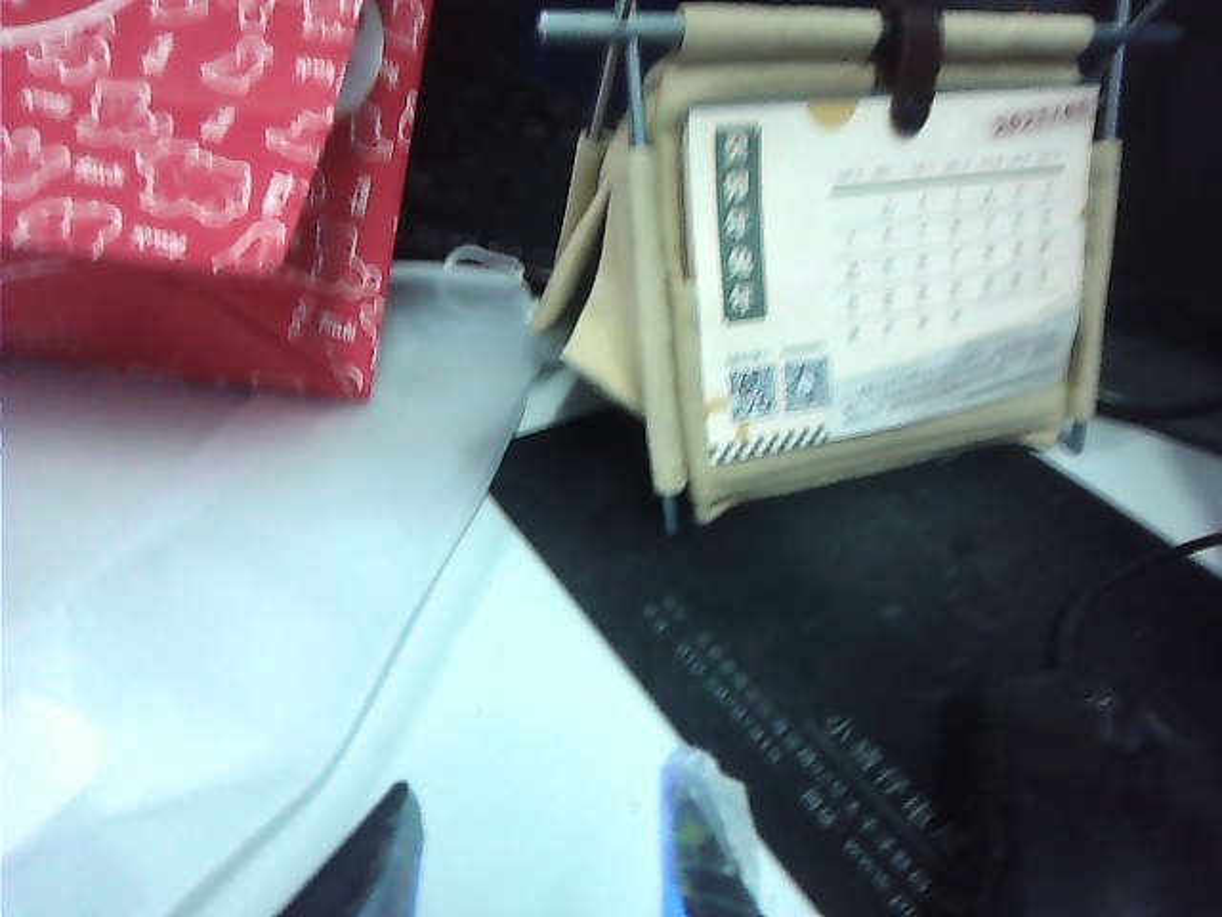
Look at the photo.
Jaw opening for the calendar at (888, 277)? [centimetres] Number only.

11.2

